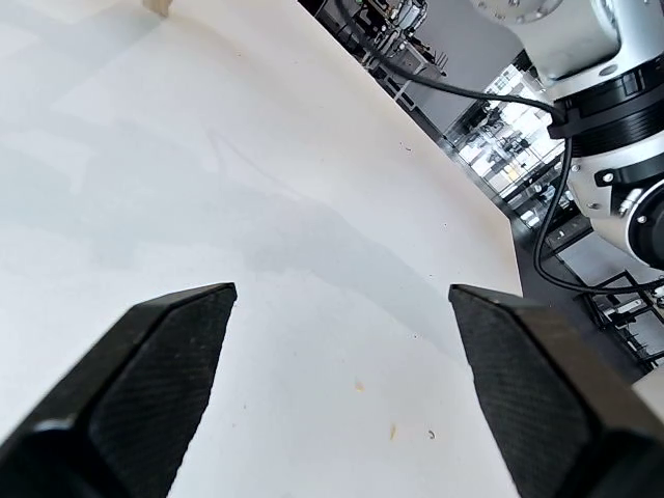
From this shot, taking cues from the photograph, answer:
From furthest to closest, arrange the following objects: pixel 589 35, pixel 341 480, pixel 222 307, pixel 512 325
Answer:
pixel 589 35 > pixel 341 480 > pixel 222 307 > pixel 512 325

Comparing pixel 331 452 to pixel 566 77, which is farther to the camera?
pixel 566 77

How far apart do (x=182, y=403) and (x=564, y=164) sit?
0.284m

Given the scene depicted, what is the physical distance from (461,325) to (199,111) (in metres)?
0.216

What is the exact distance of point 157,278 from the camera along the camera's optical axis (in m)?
0.129

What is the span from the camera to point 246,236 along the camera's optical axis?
0.173 meters

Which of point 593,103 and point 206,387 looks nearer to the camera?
point 206,387

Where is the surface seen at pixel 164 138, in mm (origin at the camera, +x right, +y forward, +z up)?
(-99, 178, 75)

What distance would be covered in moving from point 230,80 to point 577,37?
24.6 centimetres

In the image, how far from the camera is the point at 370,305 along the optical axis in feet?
0.671

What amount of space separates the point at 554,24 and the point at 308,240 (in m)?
0.194

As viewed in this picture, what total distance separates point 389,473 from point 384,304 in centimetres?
10.0

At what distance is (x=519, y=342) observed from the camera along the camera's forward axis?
2.48 inches

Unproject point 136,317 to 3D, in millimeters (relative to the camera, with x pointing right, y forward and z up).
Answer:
(-42, 65, -10)

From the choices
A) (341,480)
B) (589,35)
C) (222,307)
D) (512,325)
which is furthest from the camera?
(589,35)

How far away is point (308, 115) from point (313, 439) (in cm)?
30.4

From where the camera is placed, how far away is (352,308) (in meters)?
0.191

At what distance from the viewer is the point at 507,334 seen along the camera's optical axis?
0.067 metres

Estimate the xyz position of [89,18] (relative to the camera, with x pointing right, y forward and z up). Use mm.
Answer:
(-161, 199, 164)

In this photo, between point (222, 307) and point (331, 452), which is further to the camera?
point (331, 452)

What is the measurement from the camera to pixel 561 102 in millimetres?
216

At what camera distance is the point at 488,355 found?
0.249 feet

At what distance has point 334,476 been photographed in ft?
0.407
